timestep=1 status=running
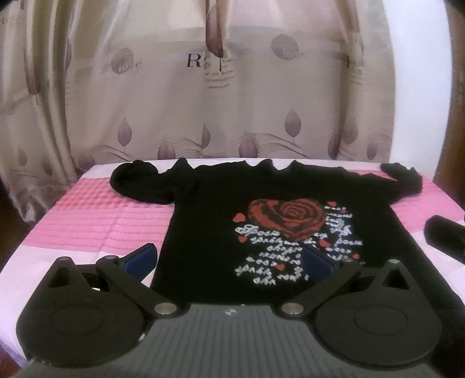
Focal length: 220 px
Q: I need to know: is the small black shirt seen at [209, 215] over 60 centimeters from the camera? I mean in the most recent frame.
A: no
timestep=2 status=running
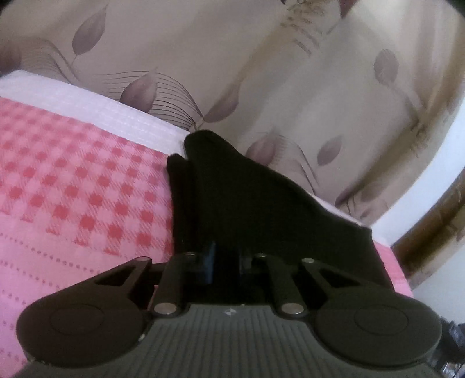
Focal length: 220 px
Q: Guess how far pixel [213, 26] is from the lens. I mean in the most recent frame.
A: approximately 23.8 centimeters
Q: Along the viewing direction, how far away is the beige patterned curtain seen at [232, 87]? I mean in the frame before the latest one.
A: approximately 53.3 centimeters
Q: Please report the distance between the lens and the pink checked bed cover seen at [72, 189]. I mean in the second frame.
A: approximately 15.6 centimeters
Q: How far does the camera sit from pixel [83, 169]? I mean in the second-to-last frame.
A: approximately 60.7 centimeters
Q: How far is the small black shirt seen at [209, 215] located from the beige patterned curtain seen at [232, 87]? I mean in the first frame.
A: approximately 35.9 centimeters
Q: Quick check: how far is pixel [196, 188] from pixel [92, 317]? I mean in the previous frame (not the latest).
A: approximately 42.3 centimeters
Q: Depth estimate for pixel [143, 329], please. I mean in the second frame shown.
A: approximately 4.9 centimeters
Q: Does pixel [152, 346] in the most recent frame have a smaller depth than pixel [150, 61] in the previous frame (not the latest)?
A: yes
